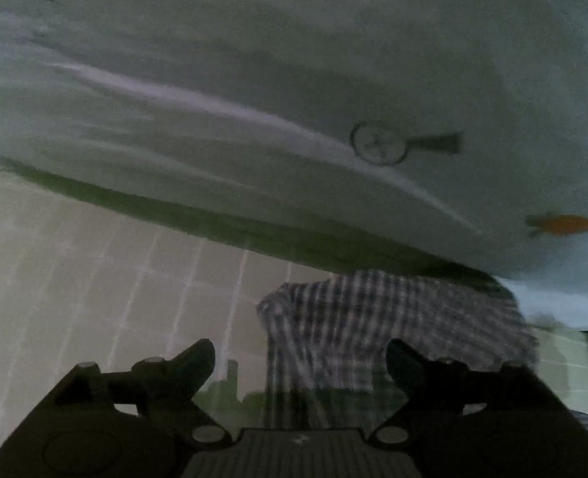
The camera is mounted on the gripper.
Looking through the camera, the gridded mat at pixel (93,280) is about 0.213 metres away.
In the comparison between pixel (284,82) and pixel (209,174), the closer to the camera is pixel (284,82).
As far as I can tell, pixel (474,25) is 0.090 metres from the camera.
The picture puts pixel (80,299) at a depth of 0.200 metres.
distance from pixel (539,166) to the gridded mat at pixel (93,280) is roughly 0.321 metres
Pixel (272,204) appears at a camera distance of 0.236 metres.
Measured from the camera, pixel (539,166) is 0.132 metres away.
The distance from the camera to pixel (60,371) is 0.163 metres.
